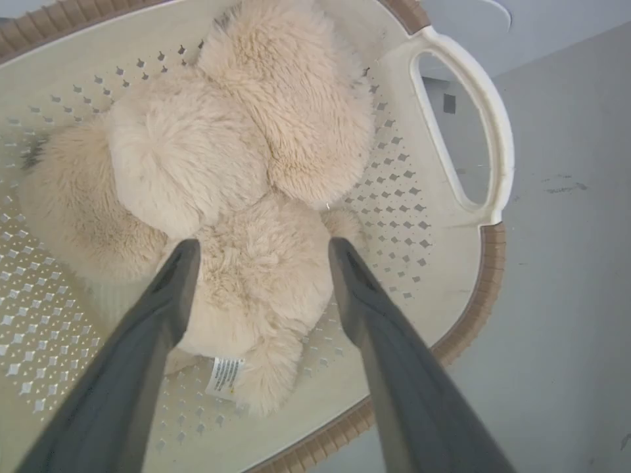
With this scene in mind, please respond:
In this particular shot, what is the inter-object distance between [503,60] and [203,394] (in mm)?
343

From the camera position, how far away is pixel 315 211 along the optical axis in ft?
0.718

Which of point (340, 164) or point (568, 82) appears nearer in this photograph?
point (340, 164)

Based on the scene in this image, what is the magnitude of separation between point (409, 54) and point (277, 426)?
0.229 m

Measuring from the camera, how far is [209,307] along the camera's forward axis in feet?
0.637

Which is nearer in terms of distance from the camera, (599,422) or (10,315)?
(10,315)

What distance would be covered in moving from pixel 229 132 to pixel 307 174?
5.5cm

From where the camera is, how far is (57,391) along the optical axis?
6.89 inches

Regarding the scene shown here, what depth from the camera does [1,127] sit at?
146mm

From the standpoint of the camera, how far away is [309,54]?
17.1 centimetres

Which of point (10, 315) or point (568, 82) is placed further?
point (568, 82)

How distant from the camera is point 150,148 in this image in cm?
16.8

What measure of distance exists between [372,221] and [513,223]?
0.214 meters

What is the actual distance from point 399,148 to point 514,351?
32.5 centimetres

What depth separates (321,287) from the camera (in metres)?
0.215

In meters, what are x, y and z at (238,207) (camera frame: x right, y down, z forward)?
(-0.047, -0.017, 0.188)

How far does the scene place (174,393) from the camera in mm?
228

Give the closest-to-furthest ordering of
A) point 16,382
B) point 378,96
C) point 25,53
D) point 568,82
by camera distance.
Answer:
point 25,53
point 16,382
point 378,96
point 568,82

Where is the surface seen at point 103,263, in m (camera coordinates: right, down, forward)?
(-0.143, 0.019, 0.199)

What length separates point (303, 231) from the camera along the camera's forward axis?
0.680 ft

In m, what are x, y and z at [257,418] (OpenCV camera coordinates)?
(-0.035, 0.108, 0.187)

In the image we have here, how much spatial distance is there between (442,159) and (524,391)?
14.48 inches

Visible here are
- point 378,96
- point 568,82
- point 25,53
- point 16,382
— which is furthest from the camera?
point 568,82
